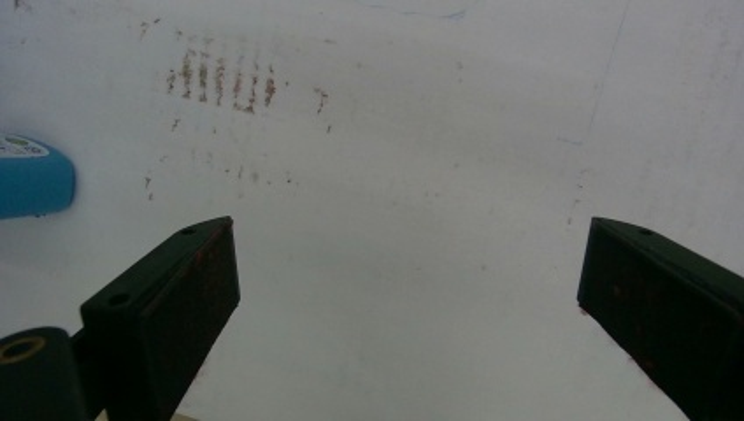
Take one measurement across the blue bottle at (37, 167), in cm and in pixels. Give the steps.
Actual size ≈ 4.5 cm
Edges: (37, 142), (37, 214)
Apparent size = 214 − 142 = 72 px
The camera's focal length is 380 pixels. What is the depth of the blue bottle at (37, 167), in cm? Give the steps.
Depth = focal length × actual size ÷ apparent size = 380 × 4.5 ÷ 72 = 23.8 cm
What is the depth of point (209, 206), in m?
0.238
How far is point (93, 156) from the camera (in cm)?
24.1
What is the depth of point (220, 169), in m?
0.233
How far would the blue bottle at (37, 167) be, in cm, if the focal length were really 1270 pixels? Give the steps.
Depth = focal length × actual size ÷ apparent size = 1270 × 4.5 ÷ 72 = 79.4 cm
